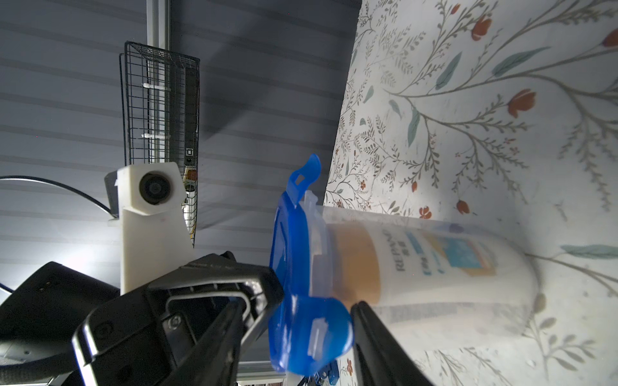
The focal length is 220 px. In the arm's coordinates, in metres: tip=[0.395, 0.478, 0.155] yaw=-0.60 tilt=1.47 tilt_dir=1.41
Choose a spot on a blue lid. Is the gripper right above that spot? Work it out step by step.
Blue lid: at (310, 323)
Going straight down, the gripper lands at: (412, 319)
Offset right in the picture ≈ 0.008 m, after correcting for the viewing angle (in raw pixels, the point is left of the landing spot)
Offset up in the picture ≈ -0.005 m
Picture right, in the arm's axes = (cos(yaw), sin(yaw)) = (cos(-0.60), sin(-0.60)) = (0.825, -0.565)
Picture up, in the arm's axes = (-sin(yaw), cos(yaw)) = (0.565, 0.825)
Move = offset right * picture right + offset up * picture up = 0.008 * (0.825, -0.565) + (-0.005) * (0.565, 0.825) = (0.004, -0.009) m
Target = tip + move = (0.395, 0.478) + (0.004, -0.009) = (0.399, 0.469) m
Length of the move = sqrt(0.004^2 + (-0.009)^2) = 0.010 m
Lined up (within 0.02 m)? 0.010 < 0.02, so yes
